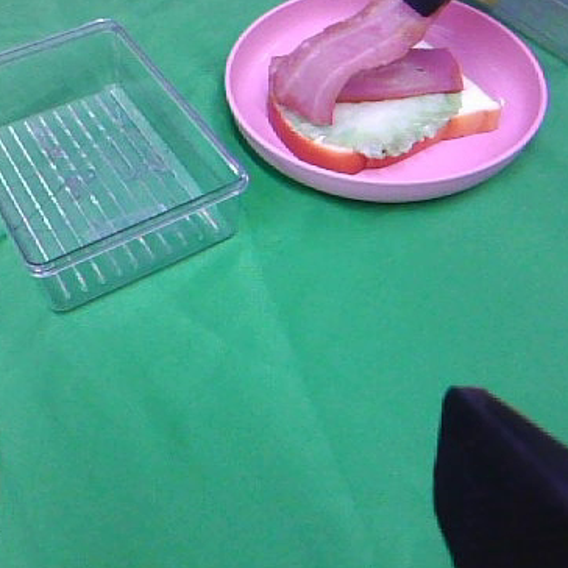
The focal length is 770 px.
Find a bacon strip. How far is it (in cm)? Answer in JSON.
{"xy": [309, 78], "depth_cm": 50.1}
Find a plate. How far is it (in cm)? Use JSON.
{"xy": [497, 60], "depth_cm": 54.4}
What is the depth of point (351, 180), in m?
0.46
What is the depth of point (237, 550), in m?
0.35
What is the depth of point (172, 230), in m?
0.43
